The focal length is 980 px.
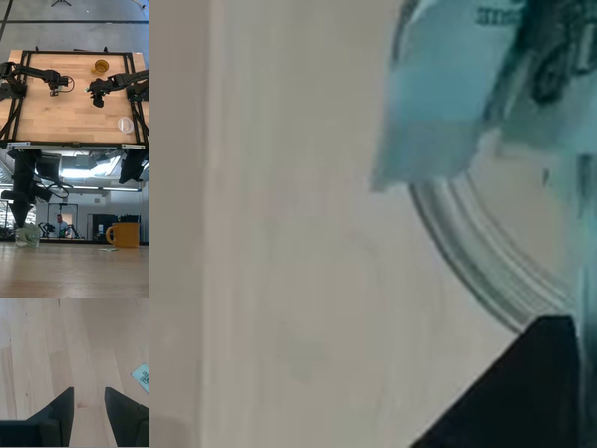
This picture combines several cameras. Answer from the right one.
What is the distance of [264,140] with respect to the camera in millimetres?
180

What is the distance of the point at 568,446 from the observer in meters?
0.073

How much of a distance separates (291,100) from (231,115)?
0.012 metres

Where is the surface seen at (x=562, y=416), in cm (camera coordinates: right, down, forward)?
(1.5, 1.6, 7.8)

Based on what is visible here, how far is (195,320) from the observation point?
201 millimetres

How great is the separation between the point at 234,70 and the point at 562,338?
0.100 metres

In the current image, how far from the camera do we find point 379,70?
16.7cm

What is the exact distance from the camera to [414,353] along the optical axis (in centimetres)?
18.7

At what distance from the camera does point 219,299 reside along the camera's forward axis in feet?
0.647

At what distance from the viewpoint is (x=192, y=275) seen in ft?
0.648

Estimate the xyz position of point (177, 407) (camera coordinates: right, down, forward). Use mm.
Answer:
(-40, 38, 213)

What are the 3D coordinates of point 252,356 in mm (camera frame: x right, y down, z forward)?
(-23, 26, 200)

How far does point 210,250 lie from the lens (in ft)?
0.636

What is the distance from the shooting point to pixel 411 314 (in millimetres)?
184
